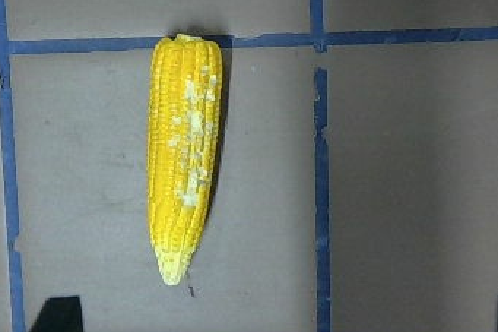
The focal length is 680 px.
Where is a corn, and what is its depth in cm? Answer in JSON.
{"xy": [187, 63], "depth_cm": 46.3}
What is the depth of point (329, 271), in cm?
52.0
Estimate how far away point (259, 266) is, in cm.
52.2
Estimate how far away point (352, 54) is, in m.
0.503
